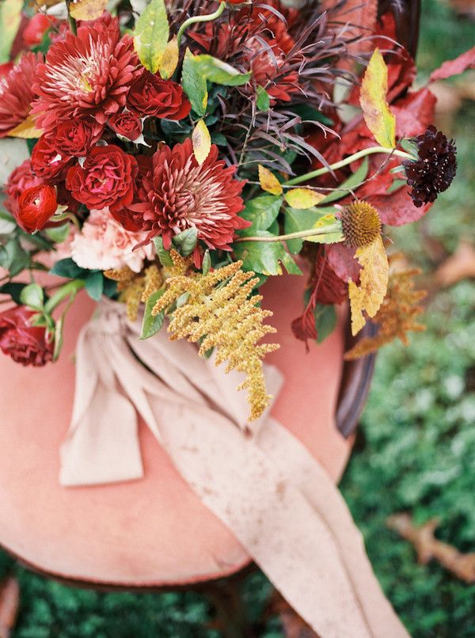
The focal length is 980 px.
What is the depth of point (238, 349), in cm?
77.1
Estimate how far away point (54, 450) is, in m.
1.000
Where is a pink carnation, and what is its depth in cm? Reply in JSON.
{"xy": [108, 244], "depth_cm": 84.3}
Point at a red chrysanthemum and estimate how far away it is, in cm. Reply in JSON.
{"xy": [190, 197], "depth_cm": 77.3}
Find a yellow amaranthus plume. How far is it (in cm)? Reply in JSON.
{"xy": [222, 321], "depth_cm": 77.3}
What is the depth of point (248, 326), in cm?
77.2
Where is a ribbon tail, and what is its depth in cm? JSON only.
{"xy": [99, 419], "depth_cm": 99.4}
